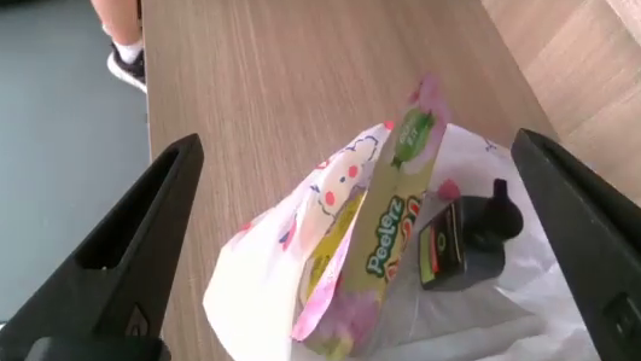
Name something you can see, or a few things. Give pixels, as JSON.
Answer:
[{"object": "bottle", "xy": [465, 245]}]

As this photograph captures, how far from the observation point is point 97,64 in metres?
1.179

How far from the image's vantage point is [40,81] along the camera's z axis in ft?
3.778

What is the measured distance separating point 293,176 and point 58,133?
1011 millimetres

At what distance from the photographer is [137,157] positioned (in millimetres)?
1068

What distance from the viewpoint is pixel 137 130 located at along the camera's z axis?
109.9 centimetres

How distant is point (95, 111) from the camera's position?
1117 mm

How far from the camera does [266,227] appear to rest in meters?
0.311

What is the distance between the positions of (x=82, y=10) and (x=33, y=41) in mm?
179

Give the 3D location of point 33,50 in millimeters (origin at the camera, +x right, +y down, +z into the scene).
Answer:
(-883, -401, 1192)

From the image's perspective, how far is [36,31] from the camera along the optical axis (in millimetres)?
1218

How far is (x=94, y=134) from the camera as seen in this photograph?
42.86 inches

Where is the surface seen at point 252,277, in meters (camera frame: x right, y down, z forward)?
(-0.051, 0.072, 0.302)
